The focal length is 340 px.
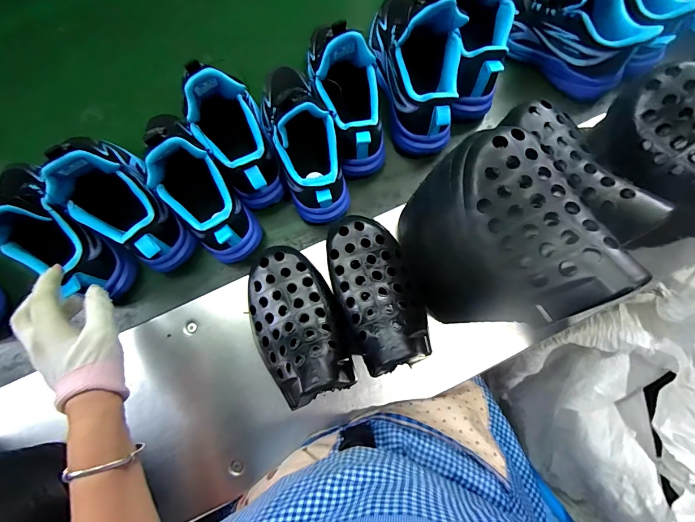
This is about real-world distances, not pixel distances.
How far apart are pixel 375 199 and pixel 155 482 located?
1.465 ft

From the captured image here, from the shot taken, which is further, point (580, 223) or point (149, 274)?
point (149, 274)

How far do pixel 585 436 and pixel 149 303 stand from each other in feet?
2.026

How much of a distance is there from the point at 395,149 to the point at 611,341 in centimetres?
39.5

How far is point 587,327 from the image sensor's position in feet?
1.565

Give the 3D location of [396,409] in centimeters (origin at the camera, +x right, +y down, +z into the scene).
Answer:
(5.5, 17.0, 39.5)

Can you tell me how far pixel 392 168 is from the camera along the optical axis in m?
0.516

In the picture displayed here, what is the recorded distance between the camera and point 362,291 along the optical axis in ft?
1.002

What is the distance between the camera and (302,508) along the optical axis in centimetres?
23.8

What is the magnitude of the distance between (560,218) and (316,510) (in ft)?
0.878

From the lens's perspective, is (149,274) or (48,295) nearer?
(48,295)

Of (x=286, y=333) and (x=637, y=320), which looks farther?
(x=637, y=320)

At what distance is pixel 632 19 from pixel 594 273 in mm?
456

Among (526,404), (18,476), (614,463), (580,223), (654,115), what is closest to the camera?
(580,223)

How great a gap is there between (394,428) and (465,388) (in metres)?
0.138

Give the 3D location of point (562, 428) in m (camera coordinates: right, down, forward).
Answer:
(0.334, 0.261, 0.537)

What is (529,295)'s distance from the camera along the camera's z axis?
26.6 centimetres

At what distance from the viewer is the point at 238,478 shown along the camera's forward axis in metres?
0.397

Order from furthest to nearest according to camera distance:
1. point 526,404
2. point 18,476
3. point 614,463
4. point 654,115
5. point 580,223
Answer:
point 526,404 → point 614,463 → point 18,476 → point 654,115 → point 580,223

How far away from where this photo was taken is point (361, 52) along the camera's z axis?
414 mm

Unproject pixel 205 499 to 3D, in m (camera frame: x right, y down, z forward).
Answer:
(-0.161, 0.269, 0.390)

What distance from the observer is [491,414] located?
438 millimetres

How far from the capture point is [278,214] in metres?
0.505
